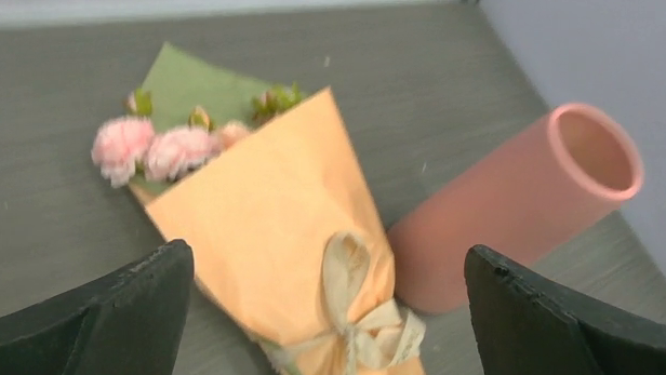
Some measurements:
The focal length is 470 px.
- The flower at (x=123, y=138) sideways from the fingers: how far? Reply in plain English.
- Centering the tool tip on the flower at (x=123, y=138) calls for a sideways translation of 7.6 inches left.
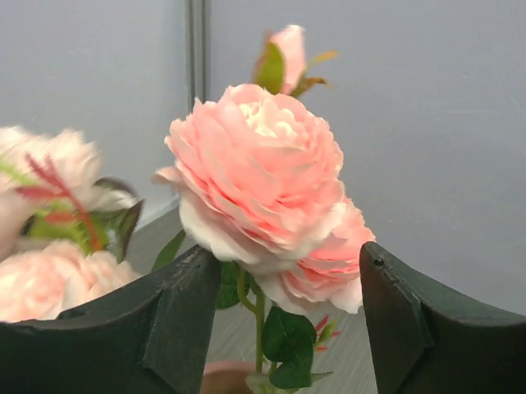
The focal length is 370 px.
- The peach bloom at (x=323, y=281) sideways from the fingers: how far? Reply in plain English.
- Centering the tool tip on the peach bloom at (x=323, y=281) calls for a sideways translation of 0.5 inches right.
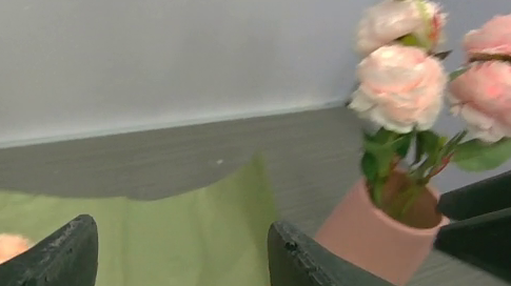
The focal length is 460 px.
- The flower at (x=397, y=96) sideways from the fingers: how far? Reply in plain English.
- Centering the tool tip on the flower at (x=397, y=96) calls for a sideways translation of 6.5 inches right.
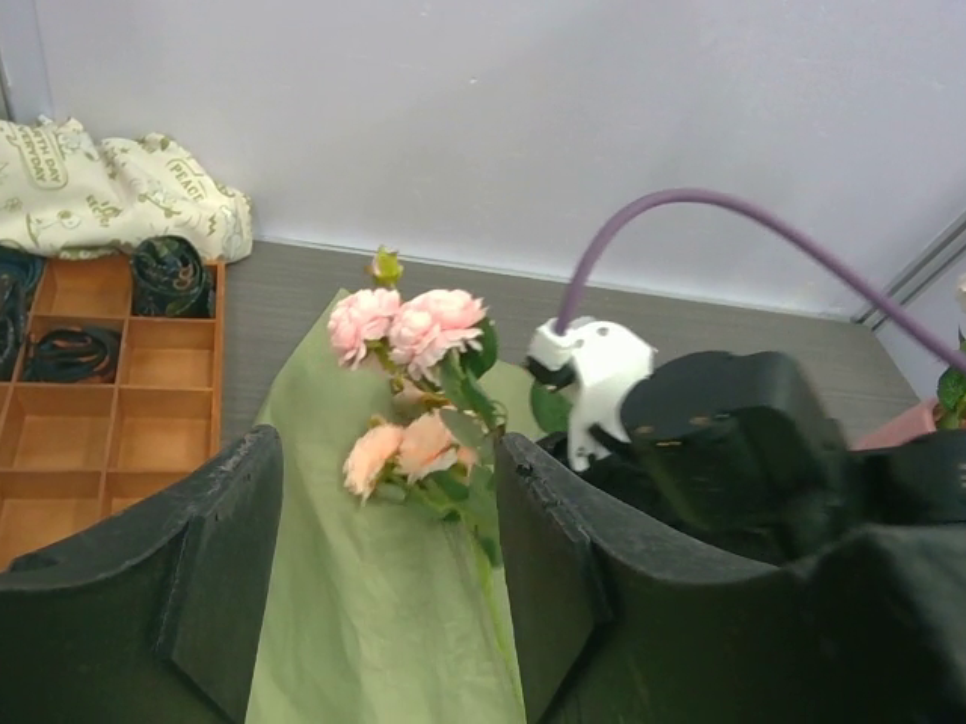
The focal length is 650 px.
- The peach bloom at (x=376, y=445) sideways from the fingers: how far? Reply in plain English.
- Centering the tool tip on the peach bloom at (x=376, y=445) calls for a sideways translation of 0.6 inches left.
